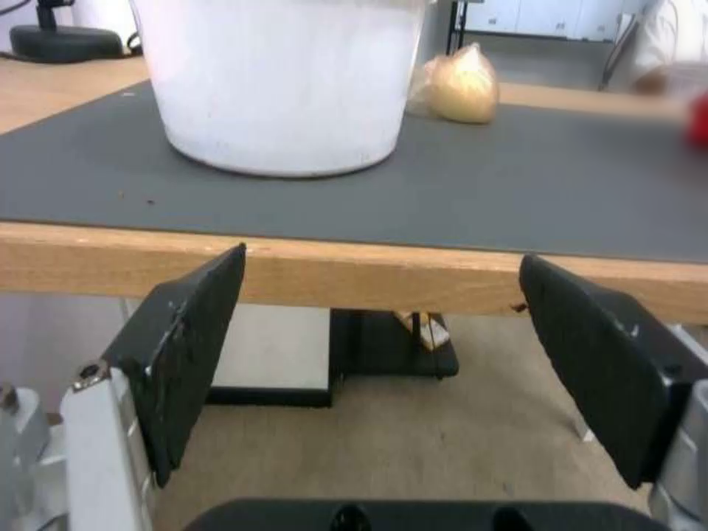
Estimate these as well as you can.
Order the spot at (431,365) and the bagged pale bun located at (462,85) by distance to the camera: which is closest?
the bagged pale bun located at (462,85)
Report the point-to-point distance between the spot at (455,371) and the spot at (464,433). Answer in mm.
167 mm
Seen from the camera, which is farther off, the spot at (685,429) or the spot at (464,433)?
the spot at (464,433)
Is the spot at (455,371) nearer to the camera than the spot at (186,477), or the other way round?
the spot at (186,477)
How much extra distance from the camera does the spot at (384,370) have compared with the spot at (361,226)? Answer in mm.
977 mm
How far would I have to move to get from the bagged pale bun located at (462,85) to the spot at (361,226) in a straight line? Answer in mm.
256 mm
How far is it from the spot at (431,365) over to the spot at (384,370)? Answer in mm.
160 mm
